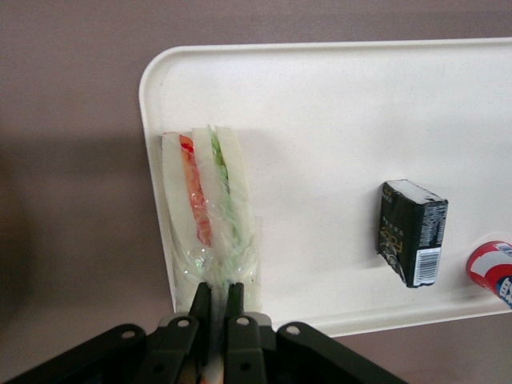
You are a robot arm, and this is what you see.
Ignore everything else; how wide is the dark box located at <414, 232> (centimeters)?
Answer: Around 5.4cm.
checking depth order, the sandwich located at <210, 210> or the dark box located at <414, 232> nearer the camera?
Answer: The sandwich.
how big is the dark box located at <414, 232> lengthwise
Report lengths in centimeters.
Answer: Around 8.0cm.
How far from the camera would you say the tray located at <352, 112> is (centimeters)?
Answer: Around 24.7cm.
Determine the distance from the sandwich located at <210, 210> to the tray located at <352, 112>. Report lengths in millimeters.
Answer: Around 141mm.
